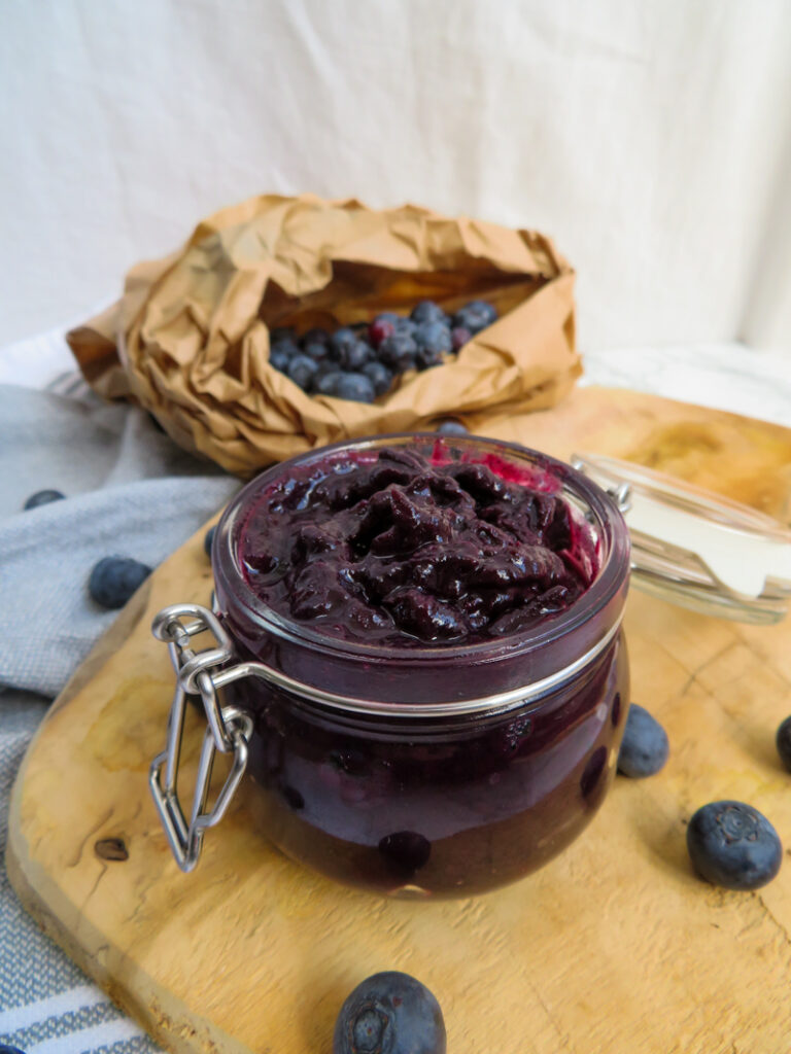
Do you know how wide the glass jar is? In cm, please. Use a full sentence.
In reality, the glass jar is 8.6 cm wide.

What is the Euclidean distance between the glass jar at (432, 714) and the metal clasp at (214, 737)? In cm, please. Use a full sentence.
The real-world distance between the glass jar at (432, 714) and the metal clasp at (214, 737) is approximately 4.0 cm.

